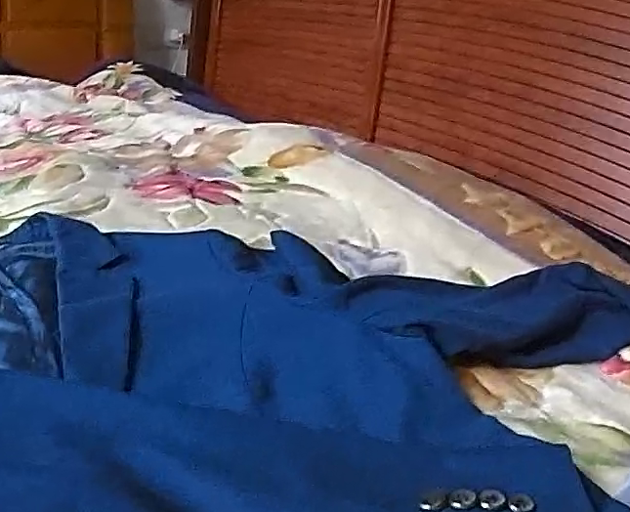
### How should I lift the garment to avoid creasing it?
Hold it by both shoulders and lift it gently, letting the rest hang freely.

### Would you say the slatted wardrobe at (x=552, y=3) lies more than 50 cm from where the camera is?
yep

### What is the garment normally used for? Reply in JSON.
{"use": "worn on the upper body as smart clothing"}

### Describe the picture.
A blue jacket with buttons on its sleeve lies on a floral bed cover, with slatted reddish-brown wooden panels behind it.

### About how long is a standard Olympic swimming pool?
An Olympic swimming pool is 50 metres long.

